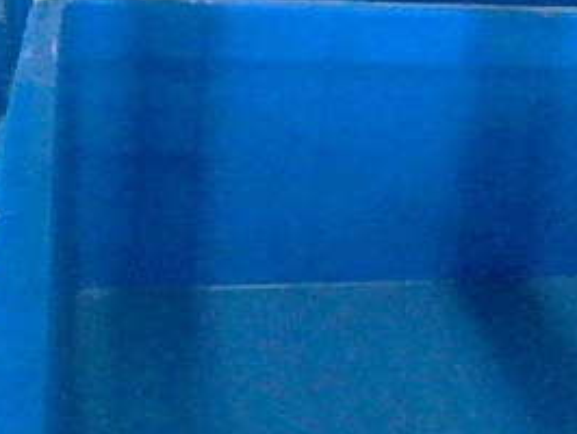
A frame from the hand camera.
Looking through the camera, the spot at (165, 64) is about 41 cm away.
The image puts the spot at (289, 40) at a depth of 42 cm.
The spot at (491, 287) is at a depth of 51 cm.
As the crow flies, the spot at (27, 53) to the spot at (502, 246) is 30 cm.
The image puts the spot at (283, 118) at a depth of 44 cm.
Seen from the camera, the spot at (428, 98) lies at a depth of 45 cm.
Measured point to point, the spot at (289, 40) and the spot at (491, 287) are 19 cm apart.
